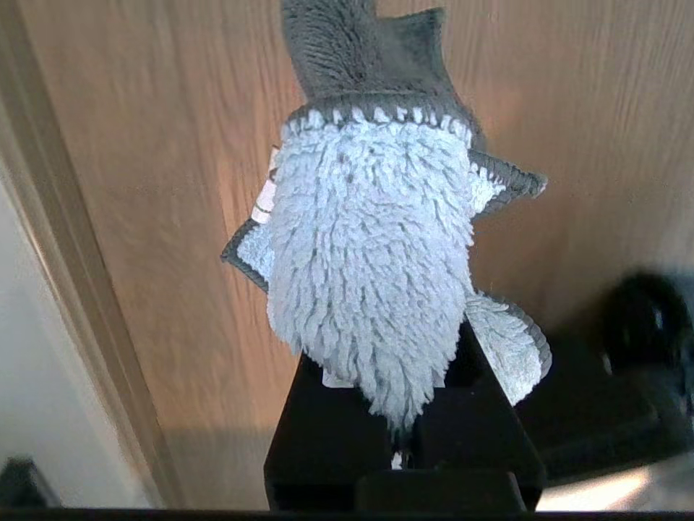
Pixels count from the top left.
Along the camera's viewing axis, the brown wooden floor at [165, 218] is 0.467 m out.
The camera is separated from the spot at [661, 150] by 0.443 m.
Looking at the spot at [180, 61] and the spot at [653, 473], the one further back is the spot at [180, 61].
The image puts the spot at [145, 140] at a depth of 0.418 m.
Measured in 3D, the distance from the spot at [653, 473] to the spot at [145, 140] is 0.469 m.
